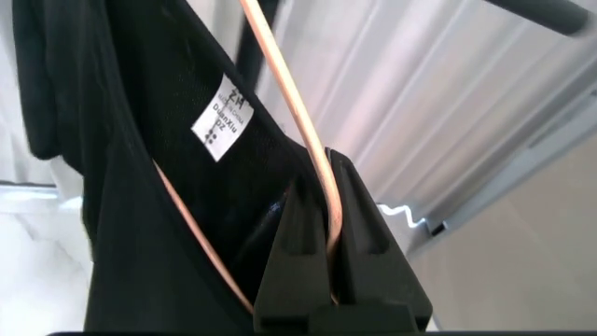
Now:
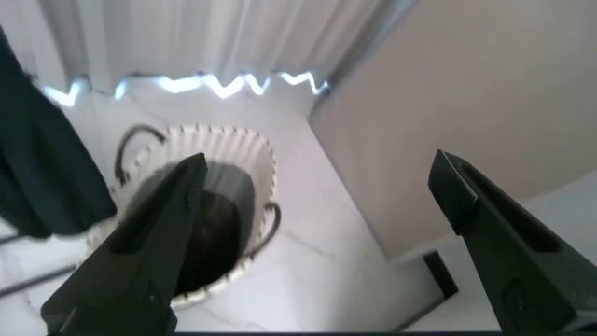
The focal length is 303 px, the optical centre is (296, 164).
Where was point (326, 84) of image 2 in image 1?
[423, 220]
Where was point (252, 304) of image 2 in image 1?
out of view
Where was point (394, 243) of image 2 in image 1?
out of view
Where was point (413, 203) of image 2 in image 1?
out of view
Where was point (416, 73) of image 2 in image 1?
[548, 235]
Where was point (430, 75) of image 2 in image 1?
[569, 242]
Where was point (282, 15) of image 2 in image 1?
[392, 158]
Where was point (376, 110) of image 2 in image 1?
[492, 266]
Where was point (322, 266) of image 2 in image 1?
out of view
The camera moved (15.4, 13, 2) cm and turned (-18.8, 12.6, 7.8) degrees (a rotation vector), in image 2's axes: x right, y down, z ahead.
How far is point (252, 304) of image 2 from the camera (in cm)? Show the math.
In image 1: out of view, so can't triangulate
Depth by eye ≈ 105.5 cm
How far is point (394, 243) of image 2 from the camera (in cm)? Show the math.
In image 1: out of view, so can't triangulate
Depth by eye ≈ 135.7 cm
